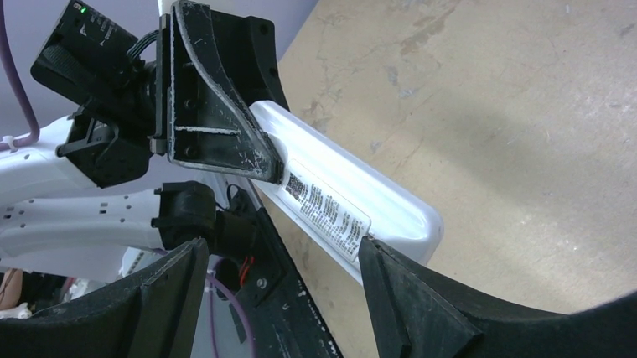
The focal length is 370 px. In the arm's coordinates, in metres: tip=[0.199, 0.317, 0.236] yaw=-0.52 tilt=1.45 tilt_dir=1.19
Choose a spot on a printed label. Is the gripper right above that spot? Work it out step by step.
Printed label: at (339, 222)
Going straight down, the gripper lands at: (335, 254)
Gap right in the picture ~ 0.010 m
Gap up in the picture ~ 0.010 m
Picture right, in the arm's axes = (cos(yaw), sin(yaw)) = (cos(-0.52), sin(-0.52)) = (0.868, -0.497)
Picture up, in the arm's axes = (-sin(yaw), cos(yaw)) = (0.497, 0.868)
Move = gap right * picture right + gap up * picture up = 0.010 * (0.868, -0.497) + 0.010 * (0.497, 0.868) = (0.014, 0.004) m
Target = tip + move = (0.199, 0.317) + (0.014, 0.004) = (0.213, 0.321) m
Length of the move = sqrt(0.014**2 + 0.004**2) = 0.015 m
Lined up (within 0.02 m)? 0.015 < 0.02, so yes
